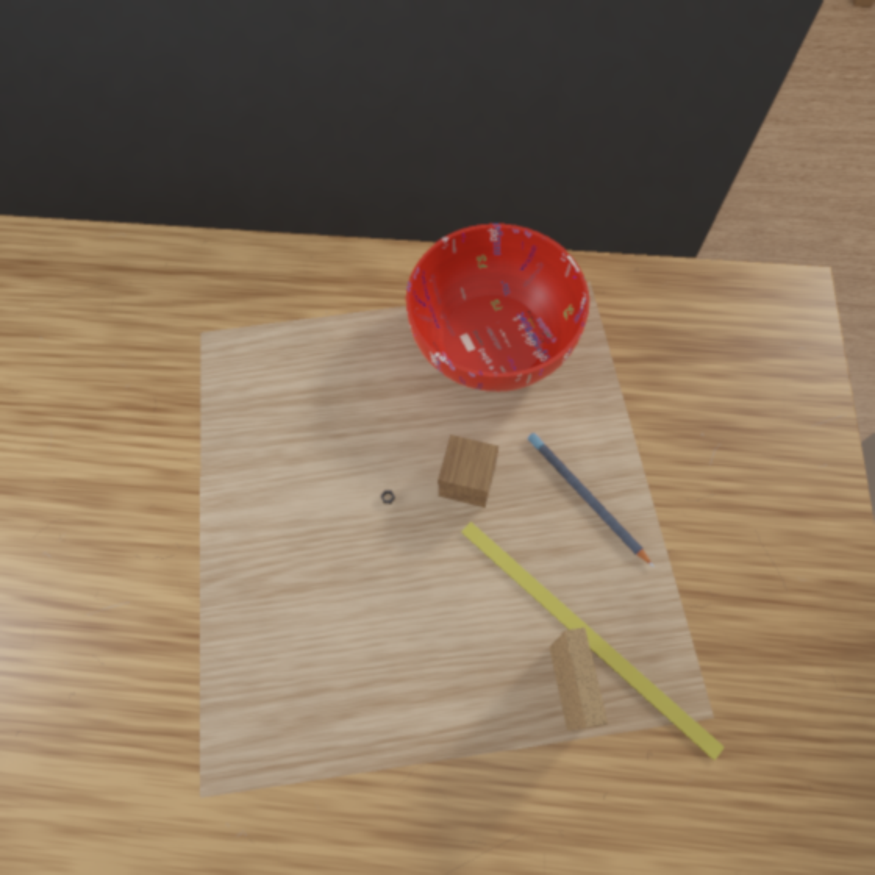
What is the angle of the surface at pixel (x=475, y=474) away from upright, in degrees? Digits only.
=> 90
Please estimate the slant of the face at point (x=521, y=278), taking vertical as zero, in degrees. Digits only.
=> 39
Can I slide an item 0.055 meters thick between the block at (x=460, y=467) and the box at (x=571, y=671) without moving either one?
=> yes
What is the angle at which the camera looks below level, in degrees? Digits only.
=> 66
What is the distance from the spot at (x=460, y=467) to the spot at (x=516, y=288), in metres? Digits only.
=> 0.180
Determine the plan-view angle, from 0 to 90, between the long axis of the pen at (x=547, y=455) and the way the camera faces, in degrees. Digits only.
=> 36
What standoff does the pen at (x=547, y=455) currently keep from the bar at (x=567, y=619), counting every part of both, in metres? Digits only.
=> 0.062
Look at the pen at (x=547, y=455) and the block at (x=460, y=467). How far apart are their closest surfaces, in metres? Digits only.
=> 0.031
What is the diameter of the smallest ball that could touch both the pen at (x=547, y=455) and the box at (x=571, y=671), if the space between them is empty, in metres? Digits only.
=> 0.080
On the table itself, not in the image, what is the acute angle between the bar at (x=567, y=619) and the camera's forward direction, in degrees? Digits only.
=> 44
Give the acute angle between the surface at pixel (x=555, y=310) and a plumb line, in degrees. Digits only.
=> 39
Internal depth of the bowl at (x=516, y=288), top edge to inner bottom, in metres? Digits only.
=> 0.055
